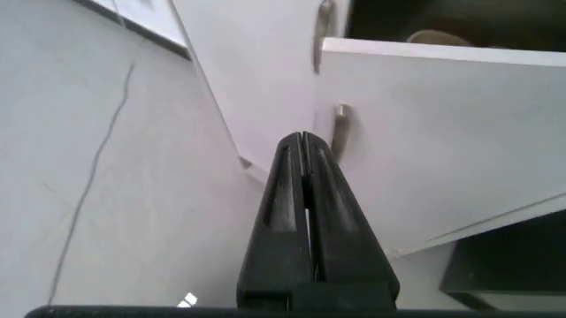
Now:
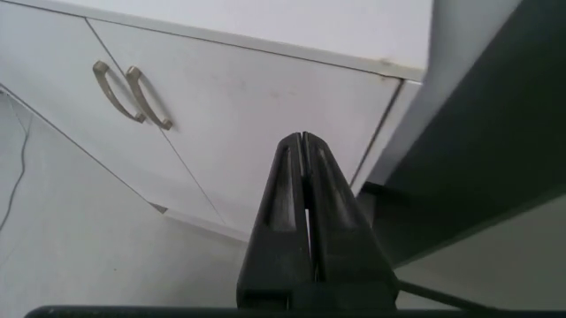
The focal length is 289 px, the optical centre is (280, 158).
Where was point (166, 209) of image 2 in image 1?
[250, 165]
